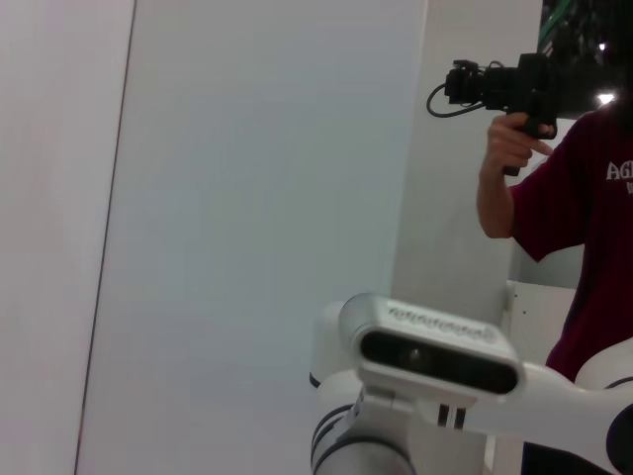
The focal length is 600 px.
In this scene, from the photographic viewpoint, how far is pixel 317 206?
80.2 cm

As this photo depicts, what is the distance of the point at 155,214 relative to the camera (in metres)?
0.805

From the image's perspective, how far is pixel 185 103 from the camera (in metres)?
0.812

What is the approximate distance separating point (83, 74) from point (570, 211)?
30.81 inches

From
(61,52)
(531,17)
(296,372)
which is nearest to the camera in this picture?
(61,52)

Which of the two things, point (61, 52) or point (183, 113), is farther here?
point (183, 113)

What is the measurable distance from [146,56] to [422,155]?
1193 mm

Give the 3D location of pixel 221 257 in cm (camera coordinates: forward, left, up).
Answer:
(80.1, 11.8, -2.4)

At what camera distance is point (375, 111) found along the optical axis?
0.805 m

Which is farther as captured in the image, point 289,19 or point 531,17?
point 531,17

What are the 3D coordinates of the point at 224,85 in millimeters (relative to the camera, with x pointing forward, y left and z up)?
(811, 115, 207)

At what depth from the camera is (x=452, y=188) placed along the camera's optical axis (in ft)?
6.117

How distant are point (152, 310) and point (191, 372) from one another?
3.81 inches

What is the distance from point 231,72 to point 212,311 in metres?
0.321

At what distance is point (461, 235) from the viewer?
1857mm

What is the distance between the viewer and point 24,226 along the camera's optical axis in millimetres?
633

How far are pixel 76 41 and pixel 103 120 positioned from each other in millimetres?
106

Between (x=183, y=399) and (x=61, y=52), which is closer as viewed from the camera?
(x=61, y=52)

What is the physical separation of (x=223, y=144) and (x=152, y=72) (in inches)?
5.36

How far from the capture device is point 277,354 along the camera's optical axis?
2.613 feet

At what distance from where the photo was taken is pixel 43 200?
66.1cm

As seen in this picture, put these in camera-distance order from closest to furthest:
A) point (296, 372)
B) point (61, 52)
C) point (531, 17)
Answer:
point (61, 52) < point (296, 372) < point (531, 17)

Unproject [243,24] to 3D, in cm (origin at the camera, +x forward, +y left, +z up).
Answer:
(81.5, 8.9, 29.0)
